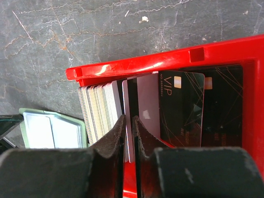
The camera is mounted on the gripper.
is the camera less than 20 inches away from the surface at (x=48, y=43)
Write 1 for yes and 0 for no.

1

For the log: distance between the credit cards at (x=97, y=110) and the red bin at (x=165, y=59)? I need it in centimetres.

Somewhere around 8.4 centimetres.

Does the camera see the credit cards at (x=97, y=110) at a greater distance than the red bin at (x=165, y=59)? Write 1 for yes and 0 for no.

1

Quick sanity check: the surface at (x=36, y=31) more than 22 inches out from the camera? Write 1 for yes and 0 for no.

0

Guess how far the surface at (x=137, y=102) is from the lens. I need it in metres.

0.150 metres.

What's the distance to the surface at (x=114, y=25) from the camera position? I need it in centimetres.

Roughly 19.0 centimetres.

